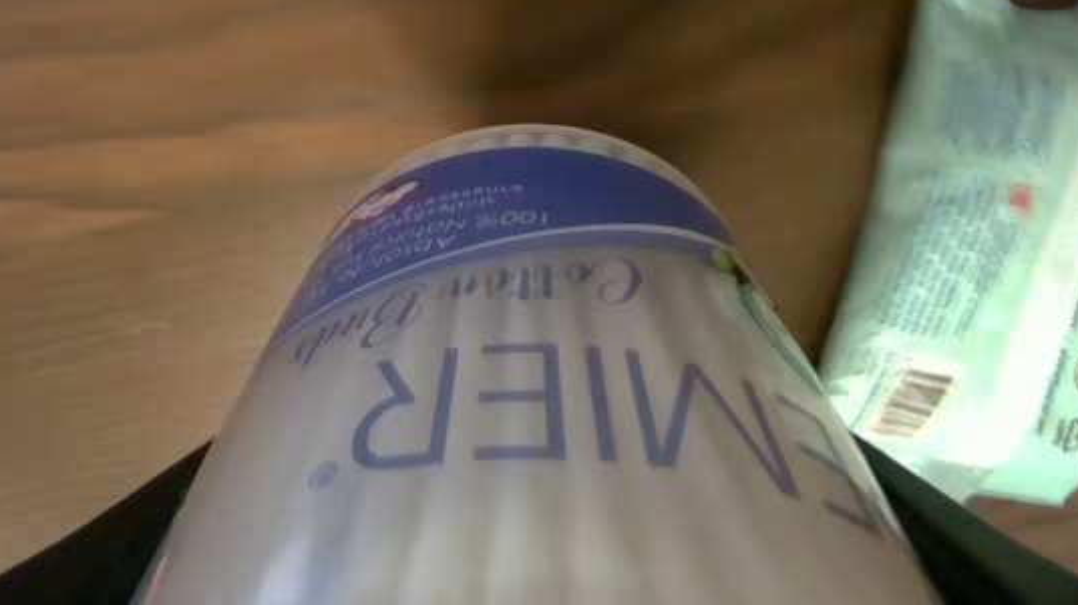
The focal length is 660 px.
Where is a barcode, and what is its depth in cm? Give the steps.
Location: (922, 386)
Endpoints: (892, 435), (932, 373)
Size in the image = √((932 − 892)² + (435 − 373)²) = 74 px
Actual size ≈ 2.0 cm
Depth = focal length × actual size ÷ size in the image = 660 × 2.0 ÷ 74 = 17.8 cm
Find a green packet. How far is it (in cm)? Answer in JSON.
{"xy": [1006, 286], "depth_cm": 16.0}
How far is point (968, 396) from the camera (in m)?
0.168
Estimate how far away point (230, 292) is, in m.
0.193
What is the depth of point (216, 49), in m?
0.177
